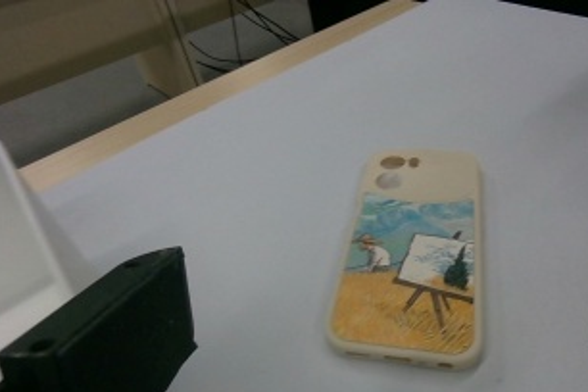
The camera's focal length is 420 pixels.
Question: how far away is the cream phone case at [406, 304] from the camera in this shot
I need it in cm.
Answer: 20.8 cm

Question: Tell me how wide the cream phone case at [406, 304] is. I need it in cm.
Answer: 7.5 cm

